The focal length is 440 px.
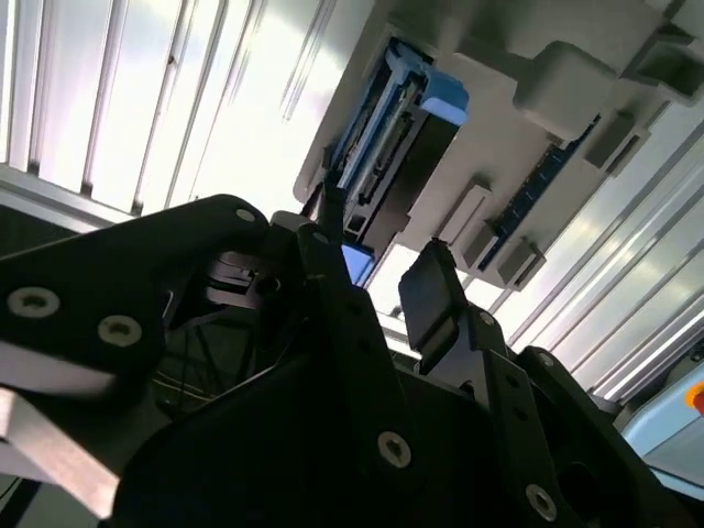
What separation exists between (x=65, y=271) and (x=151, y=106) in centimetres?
28.5

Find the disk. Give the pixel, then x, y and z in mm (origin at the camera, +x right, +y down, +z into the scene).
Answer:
(387, 136), at (15, -49, 171)

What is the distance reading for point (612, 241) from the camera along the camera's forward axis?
1.207ft

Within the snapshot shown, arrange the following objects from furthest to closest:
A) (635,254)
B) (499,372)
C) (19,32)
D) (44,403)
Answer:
(635,254) > (19,32) > (499,372) > (44,403)

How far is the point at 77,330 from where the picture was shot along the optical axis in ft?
0.201

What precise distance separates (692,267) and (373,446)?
1.439 feet

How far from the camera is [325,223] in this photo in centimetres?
12.3

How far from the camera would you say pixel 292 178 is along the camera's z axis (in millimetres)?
340

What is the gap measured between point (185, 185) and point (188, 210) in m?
0.268

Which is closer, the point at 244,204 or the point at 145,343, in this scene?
the point at 145,343

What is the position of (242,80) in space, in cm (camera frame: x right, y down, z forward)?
(-7.5, -12.6, 30.3)

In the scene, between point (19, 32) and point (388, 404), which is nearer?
point (388, 404)

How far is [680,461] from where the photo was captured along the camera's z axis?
1.531 ft

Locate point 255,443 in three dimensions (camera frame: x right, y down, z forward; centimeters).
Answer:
(-1.4, 2.7, 6.5)

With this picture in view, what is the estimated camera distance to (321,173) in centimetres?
30.1

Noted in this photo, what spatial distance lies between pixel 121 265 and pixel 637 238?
1.334 feet

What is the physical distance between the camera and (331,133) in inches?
12.48

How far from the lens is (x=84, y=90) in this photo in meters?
0.306
